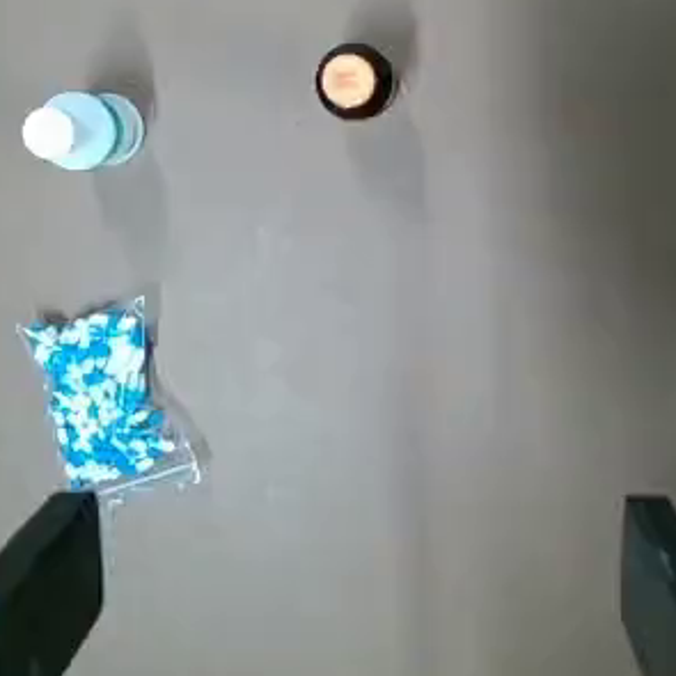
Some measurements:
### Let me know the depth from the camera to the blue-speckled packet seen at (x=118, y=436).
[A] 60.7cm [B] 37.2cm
A

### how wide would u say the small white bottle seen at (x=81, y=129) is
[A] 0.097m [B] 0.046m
B

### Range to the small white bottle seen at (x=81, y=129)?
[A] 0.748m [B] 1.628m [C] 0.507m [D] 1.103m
C

